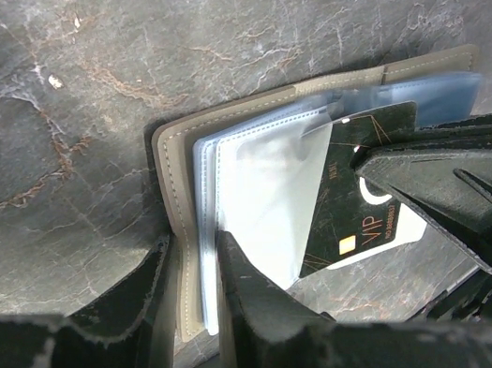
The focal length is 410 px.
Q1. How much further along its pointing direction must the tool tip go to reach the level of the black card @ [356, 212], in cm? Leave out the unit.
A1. 2.8

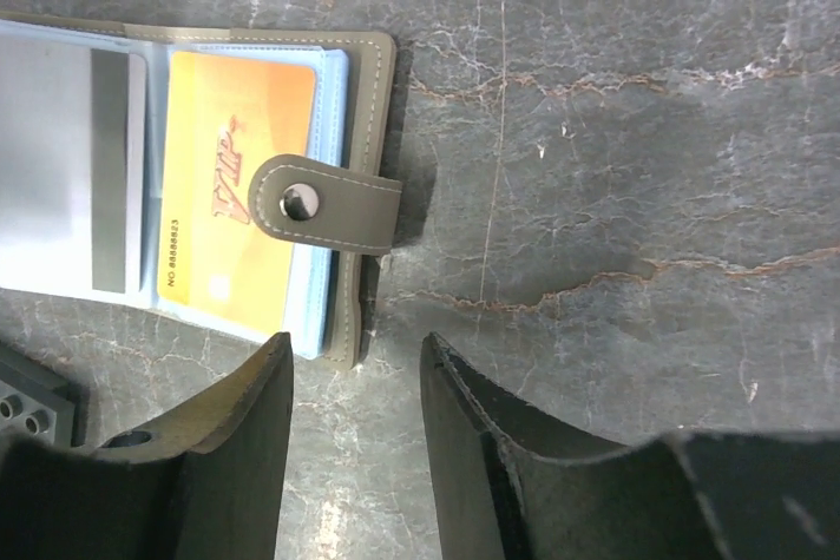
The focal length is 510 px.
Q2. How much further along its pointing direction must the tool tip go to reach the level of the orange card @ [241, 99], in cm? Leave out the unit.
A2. 6.3

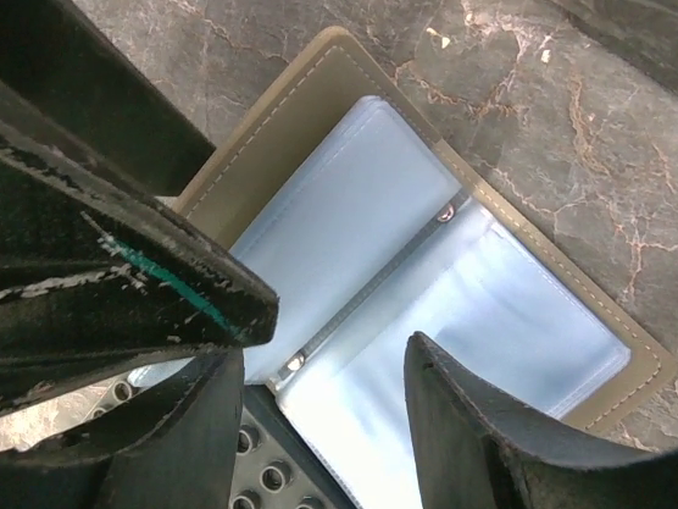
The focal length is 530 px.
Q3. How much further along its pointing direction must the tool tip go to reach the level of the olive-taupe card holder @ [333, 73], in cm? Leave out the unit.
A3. 3.9

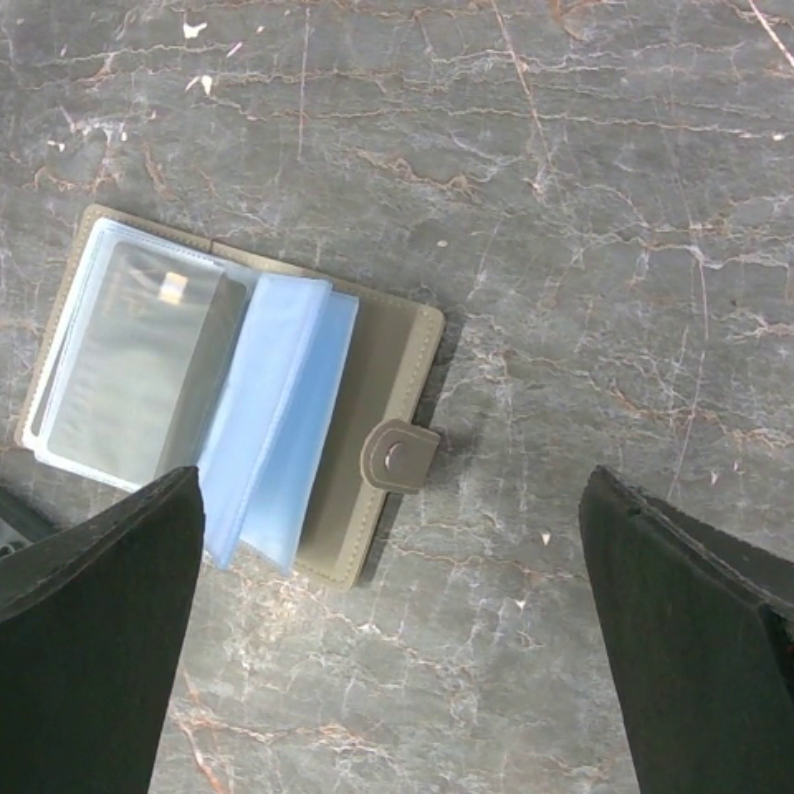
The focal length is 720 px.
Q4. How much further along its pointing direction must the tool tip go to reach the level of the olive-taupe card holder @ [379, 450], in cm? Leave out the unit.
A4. 4.7

